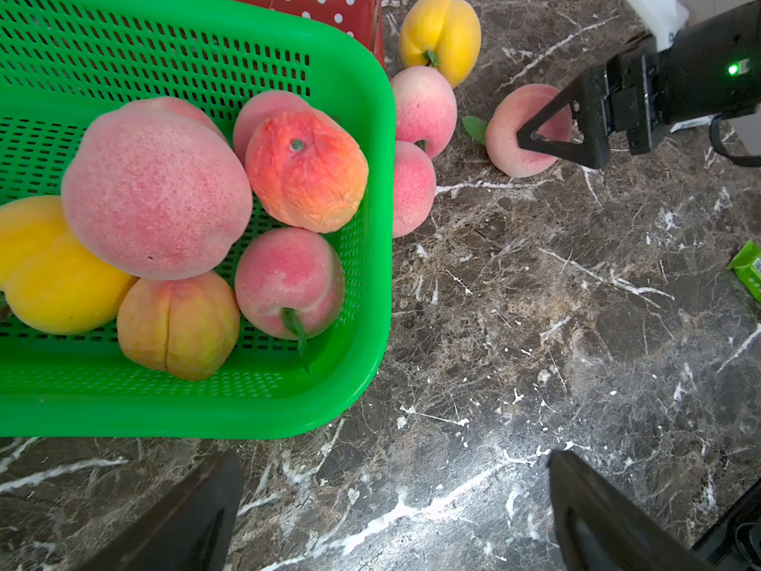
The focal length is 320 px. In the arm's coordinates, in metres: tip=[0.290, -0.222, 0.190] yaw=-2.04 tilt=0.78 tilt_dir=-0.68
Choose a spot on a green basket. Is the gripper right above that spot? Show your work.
Green basket: at (384, 207)
Going straight down, the gripper lands at: (347, 415)
Gap right in the image ≈ 0.011 m
Gap up in the image ≈ 0.127 m
Image right, in the arm's axes = (cos(yaw), sin(yaw)) = (cos(-2.04), sin(-2.04)) = (-0.452, -0.892)
Image up, in the arm's axes = (-sin(yaw), cos(yaw)) = (0.892, -0.452)
Move = gap right * image right + gap up * image up = 0.011 * (-0.452, -0.892) + 0.127 * (0.892, -0.452) = (0.108, -0.067) m
Target = tip + move = (0.290, -0.222) + (0.108, -0.067) = (0.398, -0.289) m
Distance to move = sqrt(0.108^2 + (-0.067)^2) = 0.127 m
Lined up (within 0.02 m)? 0.127 >= 0.02, so no
